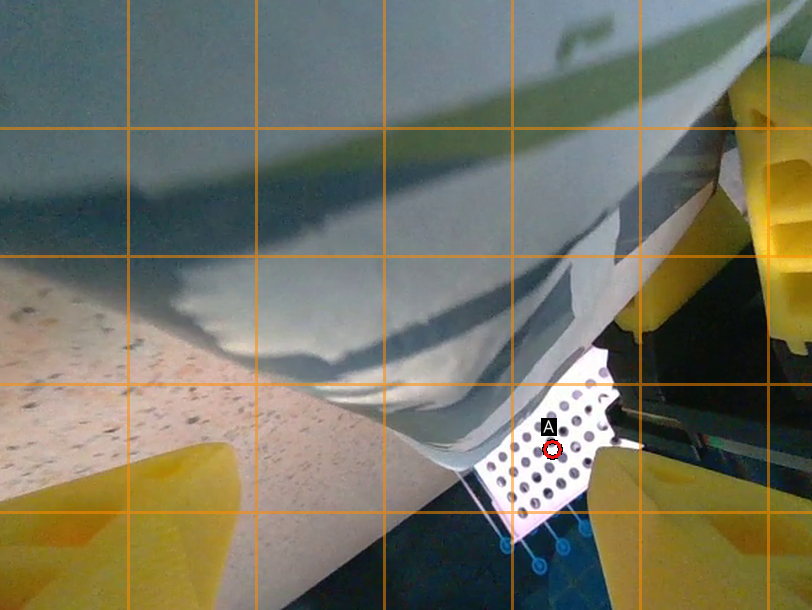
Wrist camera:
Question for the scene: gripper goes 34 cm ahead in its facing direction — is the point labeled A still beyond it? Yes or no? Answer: No.
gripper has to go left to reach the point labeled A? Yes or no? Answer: No.
